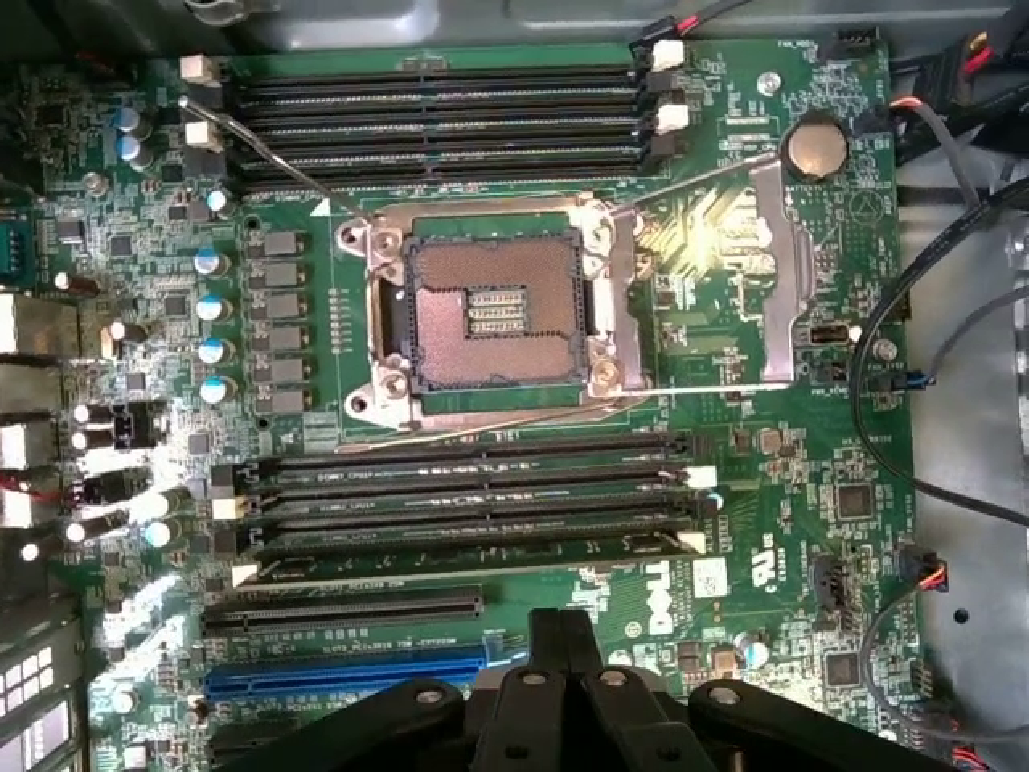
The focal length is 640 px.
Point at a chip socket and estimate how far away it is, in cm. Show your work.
Location: (499, 306)
Opposite edges: (409, 315), (584, 304)
Size in pixels = √((584 − 409)² + (315 − 304)²) = 175 px
Physical size ≈ 5.9 cm
Distance from the camera = focal length × physical size ÷ size in pixels = 640 × 5.9 ÷ 175 = 21.6 cm
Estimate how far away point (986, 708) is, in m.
0.235
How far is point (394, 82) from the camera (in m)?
0.210
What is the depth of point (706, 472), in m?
0.199
